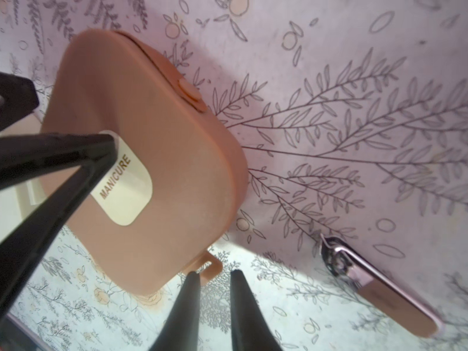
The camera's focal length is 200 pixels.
<question>Suppose you trimmed away the right half of the picture. Would most of the lone metal nail clipper remain?</question>
<answer>no</answer>
<question>Zoomed in at the bottom of this image and scrolling up, which of the cream MANICURE badge or the lone metal nail clipper comes into view first?</question>
<answer>the lone metal nail clipper</answer>
<question>From the wrist camera's view, if the gripper slides right, is it moving toward or away from the lone metal nail clipper?</question>
<answer>toward</answer>
<question>If the camera panned left, would the cream MANICURE badge's distance from the centre of the view grow?</question>
<answer>no</answer>
<question>Would someone who claims the cream MANICURE badge lies left of the image centre be mistaken?</question>
<answer>no</answer>
<question>Suppose the wrist-camera picture is spun 180 degrees. Of the cream MANICURE badge or the lone metal nail clipper, which ends up closer to the image's top?</question>
<answer>the lone metal nail clipper</answer>
